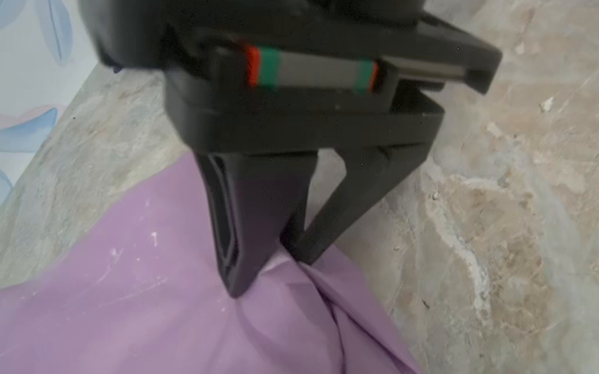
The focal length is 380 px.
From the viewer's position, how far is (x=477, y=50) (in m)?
0.100

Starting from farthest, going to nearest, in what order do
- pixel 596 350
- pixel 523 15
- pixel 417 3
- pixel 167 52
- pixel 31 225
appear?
pixel 31 225, pixel 523 15, pixel 596 350, pixel 417 3, pixel 167 52

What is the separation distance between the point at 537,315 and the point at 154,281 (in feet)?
0.519

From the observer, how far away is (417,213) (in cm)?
19.8

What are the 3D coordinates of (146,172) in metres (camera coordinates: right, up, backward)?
(-0.124, 0.012, -0.368)

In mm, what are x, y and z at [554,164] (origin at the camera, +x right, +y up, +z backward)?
(125, 10, -166)

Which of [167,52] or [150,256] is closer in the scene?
[167,52]

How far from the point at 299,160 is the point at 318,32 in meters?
0.028

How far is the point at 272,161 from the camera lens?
89 millimetres

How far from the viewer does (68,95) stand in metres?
0.564

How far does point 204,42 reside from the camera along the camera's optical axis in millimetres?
70

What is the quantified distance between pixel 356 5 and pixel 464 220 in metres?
0.133

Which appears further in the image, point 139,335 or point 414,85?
point 139,335

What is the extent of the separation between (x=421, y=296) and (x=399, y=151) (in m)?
0.097

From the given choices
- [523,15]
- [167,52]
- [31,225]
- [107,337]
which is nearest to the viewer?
[167,52]

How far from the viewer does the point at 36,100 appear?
543 mm

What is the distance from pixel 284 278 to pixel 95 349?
0.259ft

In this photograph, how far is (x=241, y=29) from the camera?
0.070m

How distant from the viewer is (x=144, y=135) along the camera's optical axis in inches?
15.68

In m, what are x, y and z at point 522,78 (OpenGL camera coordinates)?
(0.127, 0.058, -0.195)

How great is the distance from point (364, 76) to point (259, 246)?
58mm

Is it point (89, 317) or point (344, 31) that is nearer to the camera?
point (344, 31)

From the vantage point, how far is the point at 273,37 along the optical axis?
0.073 metres
